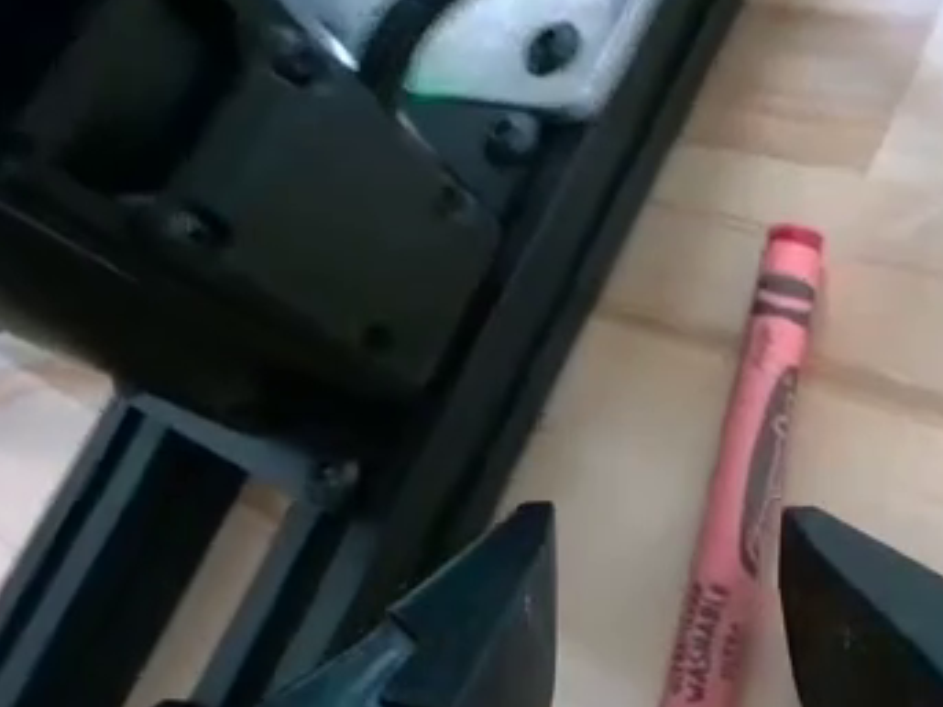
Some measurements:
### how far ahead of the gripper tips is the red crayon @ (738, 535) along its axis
The red crayon @ (738, 535): 9 mm.

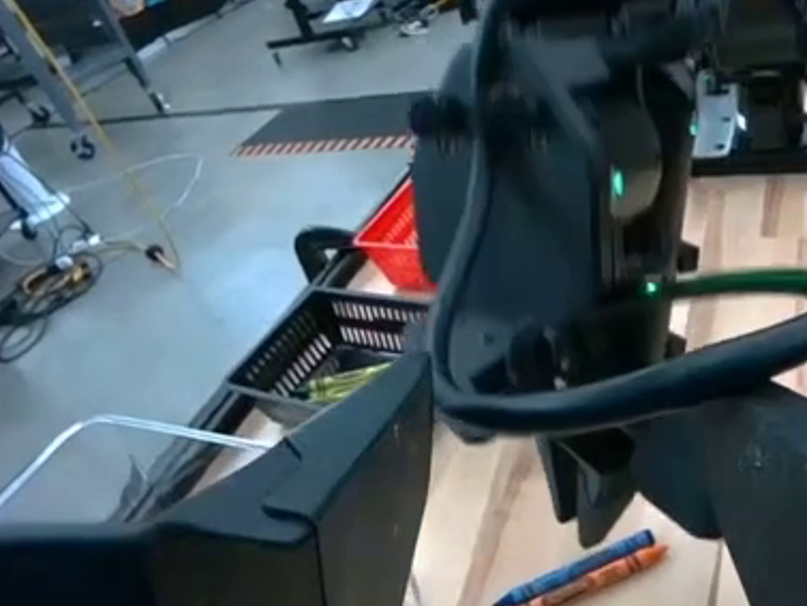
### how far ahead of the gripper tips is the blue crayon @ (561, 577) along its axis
The blue crayon @ (561, 577): 188 mm.

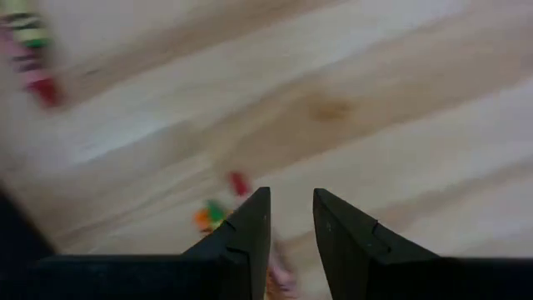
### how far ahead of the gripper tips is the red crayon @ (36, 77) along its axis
The red crayon @ (36, 77): 34 mm.

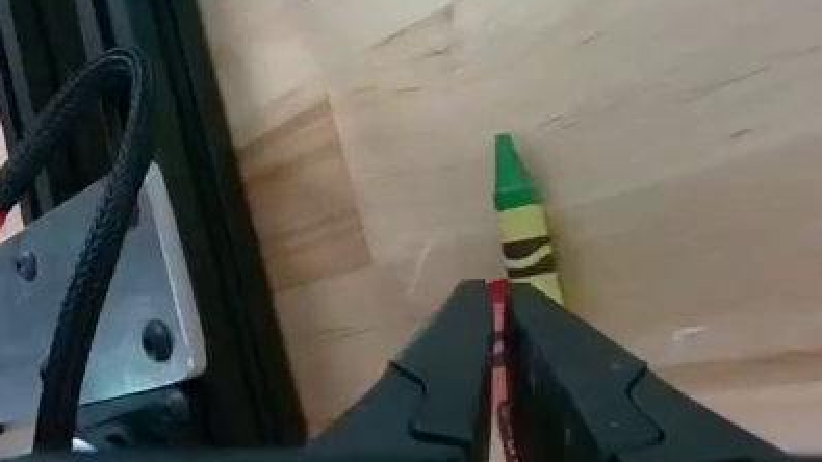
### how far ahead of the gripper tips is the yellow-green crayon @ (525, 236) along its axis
The yellow-green crayon @ (525, 236): 11 mm.

